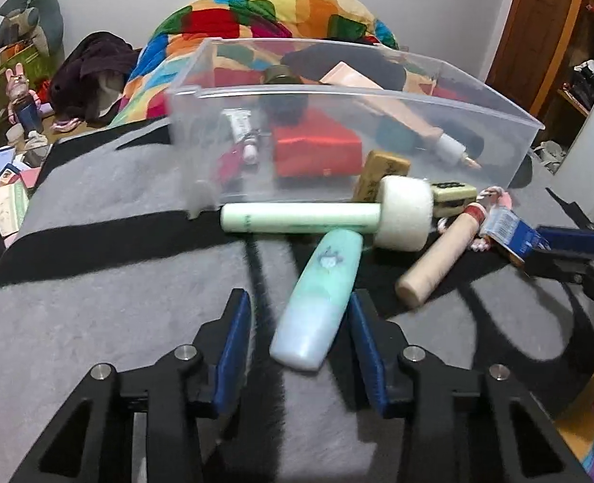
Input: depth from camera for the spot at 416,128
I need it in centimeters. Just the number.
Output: 13.9
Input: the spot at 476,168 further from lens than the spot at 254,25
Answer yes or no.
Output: no
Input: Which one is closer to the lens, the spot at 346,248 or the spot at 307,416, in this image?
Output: spot at 307,416
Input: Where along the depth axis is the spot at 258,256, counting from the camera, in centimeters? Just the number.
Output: 14.1
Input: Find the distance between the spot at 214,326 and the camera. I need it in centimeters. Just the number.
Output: 9.2
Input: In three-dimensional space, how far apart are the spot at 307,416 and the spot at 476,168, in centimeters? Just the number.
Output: 17.9
